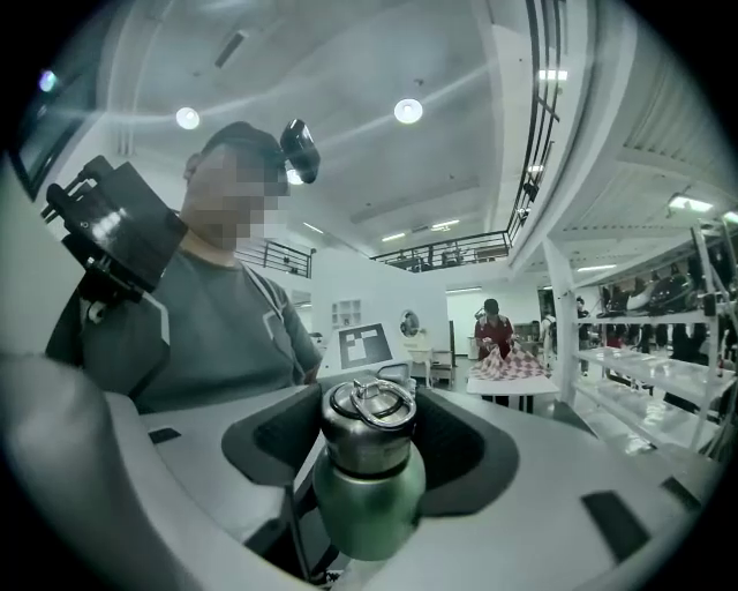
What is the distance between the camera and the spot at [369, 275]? ~4.40 m
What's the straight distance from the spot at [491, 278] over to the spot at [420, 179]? ~3.51 m
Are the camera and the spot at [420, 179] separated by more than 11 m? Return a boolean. False
